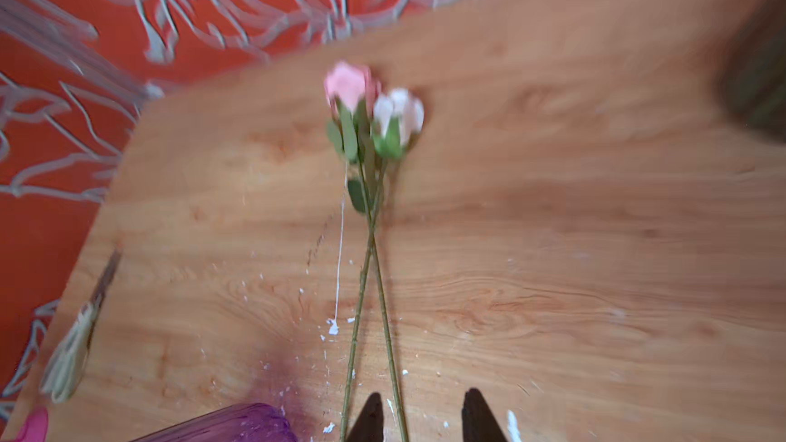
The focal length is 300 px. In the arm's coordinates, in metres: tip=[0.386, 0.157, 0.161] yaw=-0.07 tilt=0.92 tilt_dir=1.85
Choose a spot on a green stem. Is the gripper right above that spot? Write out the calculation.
Green stem: pixel (394, 379)
Spot straight below the gripper: (505, 379)
Error right in the picture ≈ -0.088 m
Error up in the picture ≈ -0.001 m
Picture right, in the arm's axes = (cos(yaw), sin(yaw)) = (cos(-0.07), sin(-0.07)) = (0.998, -0.070)
Picture up, in the arm's axes = (-sin(yaw), cos(yaw)) = (0.070, 0.998)
Move = error right * picture right + error up * picture up = -0.088 * (0.998, -0.070) + (-0.001) * (0.070, 0.998) = (-0.088, 0.005) m
Target = tip + move = (0.386, 0.157) + (-0.088, 0.005) = (0.298, 0.162) m
Distance to move = sqrt((-0.088)^2 + 0.005^2) = 0.088 m
Lined up (within 0.02 m)? 0.088 >= 0.02, so no
